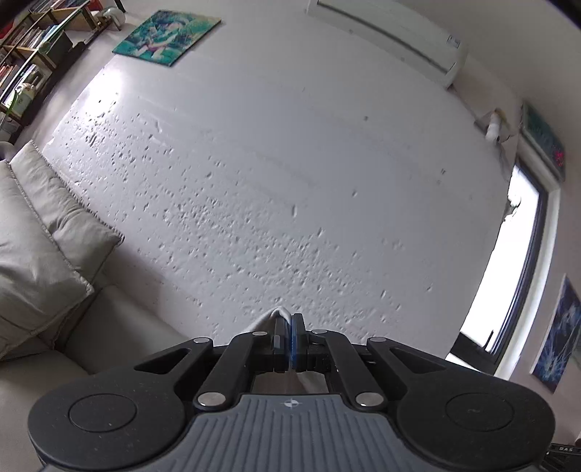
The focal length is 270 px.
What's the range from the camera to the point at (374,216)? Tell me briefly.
Depth: 89.4 cm.
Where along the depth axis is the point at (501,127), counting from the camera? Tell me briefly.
Maybe 87.9 cm.
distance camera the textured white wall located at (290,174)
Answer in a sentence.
The textured white wall located at (290,174) sits about 88.5 cm away.
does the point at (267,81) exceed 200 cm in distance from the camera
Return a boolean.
False
